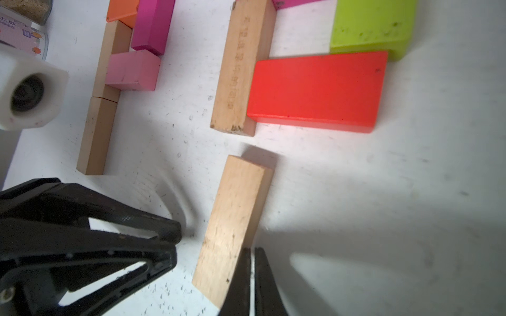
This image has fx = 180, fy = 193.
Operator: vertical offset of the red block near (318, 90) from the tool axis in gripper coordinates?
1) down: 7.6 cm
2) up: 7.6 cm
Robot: 2)
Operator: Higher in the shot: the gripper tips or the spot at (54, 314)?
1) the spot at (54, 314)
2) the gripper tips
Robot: 2)
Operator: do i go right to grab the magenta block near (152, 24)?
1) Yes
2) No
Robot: 2)
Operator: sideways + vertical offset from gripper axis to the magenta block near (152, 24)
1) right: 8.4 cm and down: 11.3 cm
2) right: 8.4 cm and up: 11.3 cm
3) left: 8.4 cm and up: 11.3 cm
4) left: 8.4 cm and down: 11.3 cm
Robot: 3)
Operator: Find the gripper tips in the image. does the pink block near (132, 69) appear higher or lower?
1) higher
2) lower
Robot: 1)
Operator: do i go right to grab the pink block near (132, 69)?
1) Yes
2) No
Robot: 2)
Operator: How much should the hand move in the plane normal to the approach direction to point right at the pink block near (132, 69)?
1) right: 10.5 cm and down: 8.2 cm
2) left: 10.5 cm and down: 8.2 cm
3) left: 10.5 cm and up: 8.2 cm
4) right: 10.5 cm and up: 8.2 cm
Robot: 3)
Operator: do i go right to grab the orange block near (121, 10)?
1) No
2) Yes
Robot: 1)
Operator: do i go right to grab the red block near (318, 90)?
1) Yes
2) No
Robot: 1)
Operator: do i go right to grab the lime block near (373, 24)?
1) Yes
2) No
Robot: 1)
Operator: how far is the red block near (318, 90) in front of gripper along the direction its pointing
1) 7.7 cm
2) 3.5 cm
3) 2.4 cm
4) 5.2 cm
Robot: 3)
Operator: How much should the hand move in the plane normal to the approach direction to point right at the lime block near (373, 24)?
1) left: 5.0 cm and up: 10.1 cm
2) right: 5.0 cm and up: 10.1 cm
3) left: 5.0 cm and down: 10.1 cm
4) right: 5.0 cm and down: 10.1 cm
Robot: 2)
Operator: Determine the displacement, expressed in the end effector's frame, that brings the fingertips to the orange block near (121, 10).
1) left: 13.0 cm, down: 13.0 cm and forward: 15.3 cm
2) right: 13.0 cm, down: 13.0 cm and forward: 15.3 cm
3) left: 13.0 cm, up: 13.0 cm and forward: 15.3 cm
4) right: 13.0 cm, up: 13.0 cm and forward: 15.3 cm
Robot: 3)
